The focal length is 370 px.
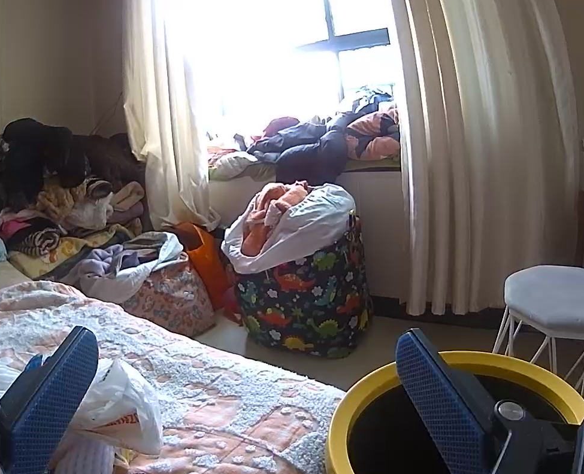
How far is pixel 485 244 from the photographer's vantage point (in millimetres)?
1209

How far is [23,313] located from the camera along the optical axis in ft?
1.98

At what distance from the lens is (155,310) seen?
1408 mm

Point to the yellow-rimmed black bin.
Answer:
(398, 458)

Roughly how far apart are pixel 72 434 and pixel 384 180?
4.519 ft

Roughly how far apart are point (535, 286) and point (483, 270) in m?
0.54

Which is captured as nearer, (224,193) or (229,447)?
(229,447)

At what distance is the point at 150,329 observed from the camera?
0.56 metres

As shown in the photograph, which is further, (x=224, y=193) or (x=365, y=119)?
(x=224, y=193)

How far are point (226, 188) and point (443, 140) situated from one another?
1.13 m

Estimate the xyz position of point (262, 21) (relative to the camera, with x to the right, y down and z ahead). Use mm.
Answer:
(-175, -1534, 2289)

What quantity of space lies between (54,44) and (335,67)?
2.06 metres

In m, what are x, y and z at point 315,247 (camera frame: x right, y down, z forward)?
(0.076, 0.034, 1.199)

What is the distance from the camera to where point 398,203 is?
1409mm

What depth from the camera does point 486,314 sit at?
1308 mm

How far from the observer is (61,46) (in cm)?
208.5

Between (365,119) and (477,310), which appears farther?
(365,119)

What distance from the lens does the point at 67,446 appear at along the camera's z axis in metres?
0.22
